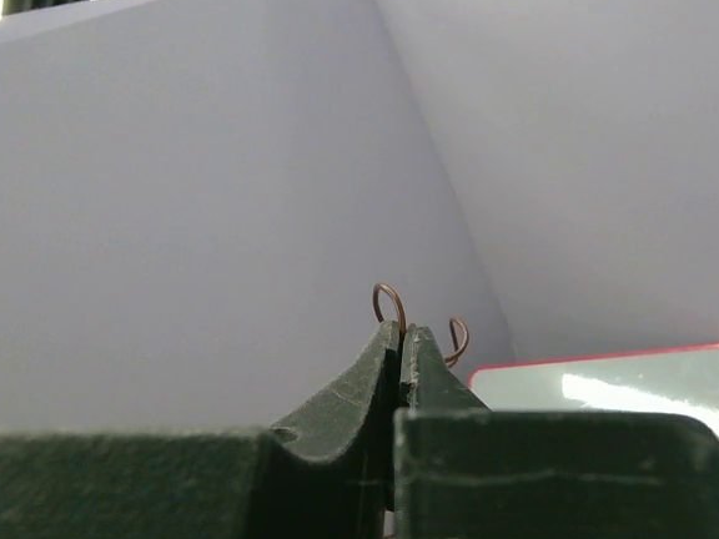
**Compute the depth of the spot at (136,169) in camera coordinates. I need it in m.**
0.712 meters.

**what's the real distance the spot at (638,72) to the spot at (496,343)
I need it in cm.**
57.9 centimeters.

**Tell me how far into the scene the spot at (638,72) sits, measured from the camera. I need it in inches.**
22.2 inches.

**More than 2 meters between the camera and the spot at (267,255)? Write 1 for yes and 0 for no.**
0

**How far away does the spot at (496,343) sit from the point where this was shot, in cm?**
101.4 centimeters.

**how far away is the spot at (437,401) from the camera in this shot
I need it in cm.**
8.9 centimeters.

